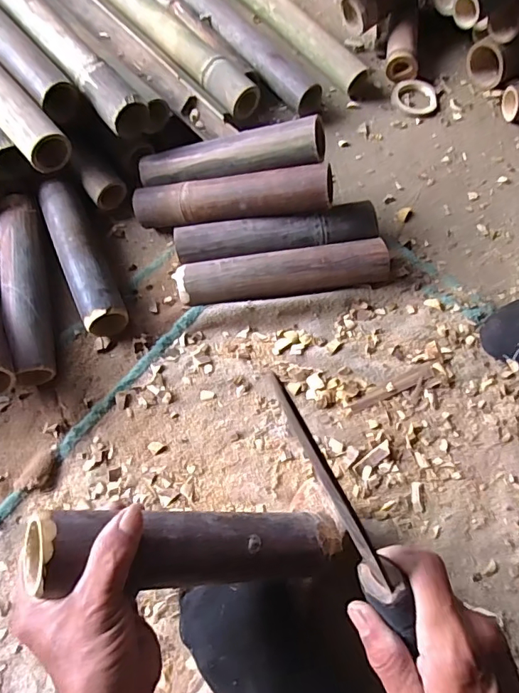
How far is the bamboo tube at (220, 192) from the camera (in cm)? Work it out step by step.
Edge pixels: (134, 213), (333, 186)
Actual size ≈ 26.9 cm
Apparent size = √((333 - 134)² + (213 - 186)²) = 201 px
Focal length ≈ 480 px
Distance = focal length · actual size / apparent size = 480 · 26.9 / 201 = 64.2 cm
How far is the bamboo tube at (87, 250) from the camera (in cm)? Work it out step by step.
Edge pixels: (50, 181), (113, 337)
Actual size ≈ 23.2 cm
Apparent size = √((113 - 50)² + (337 - 181)²) = 168 px
Distance = focal length · actual size / apparent size = 480 · 23.2 / 168 = 66.3 cm
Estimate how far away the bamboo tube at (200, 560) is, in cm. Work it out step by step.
Edge pixels: (21, 550), (339, 550)
Actual size ≈ 25.9 cm
Apparent size = 339 - 21 = 318 px
Distance = focal length · actual size / apparent size = 480 · 25.9 / 318 = 39.1 cm
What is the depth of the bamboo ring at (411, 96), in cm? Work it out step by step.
Edge pixels: (390, 98), (437, 98)
Actual size ≈ 7.9 cm
Apparent size = 437 - 390 = 47 px
Distance = focal length · actual size / apparent size = 480 · 7.9 / 47 = 80.7 cm
